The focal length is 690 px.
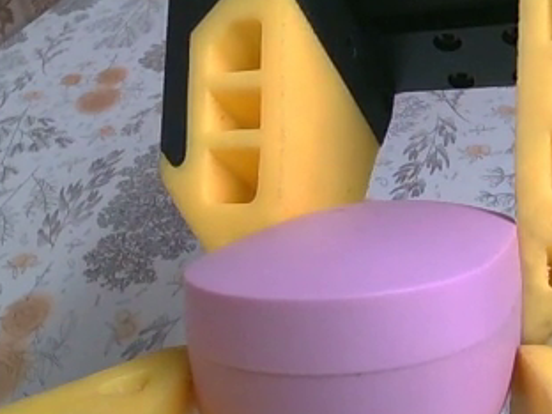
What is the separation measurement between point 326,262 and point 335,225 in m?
0.019

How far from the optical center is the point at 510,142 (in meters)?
0.502

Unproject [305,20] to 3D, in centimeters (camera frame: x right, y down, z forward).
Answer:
(0.5, -3.5, 12.7)

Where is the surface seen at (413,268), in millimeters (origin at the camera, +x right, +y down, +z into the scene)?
(15, 7, 75)

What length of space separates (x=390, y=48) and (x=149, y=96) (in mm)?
485

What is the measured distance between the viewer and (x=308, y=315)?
0.229ft

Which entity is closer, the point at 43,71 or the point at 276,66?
the point at 276,66

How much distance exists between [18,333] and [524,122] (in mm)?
396

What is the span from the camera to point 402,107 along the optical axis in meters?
0.556

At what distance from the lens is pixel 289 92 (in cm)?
12.0

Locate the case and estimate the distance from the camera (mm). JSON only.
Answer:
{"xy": [351, 347], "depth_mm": 70}

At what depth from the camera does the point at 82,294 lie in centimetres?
45.2

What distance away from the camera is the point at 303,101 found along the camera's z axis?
4.93 inches

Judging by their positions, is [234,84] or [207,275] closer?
[207,275]

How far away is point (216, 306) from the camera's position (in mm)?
76

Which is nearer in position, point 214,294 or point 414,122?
point 214,294

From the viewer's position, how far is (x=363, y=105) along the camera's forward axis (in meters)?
0.155

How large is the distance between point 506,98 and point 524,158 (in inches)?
18.81
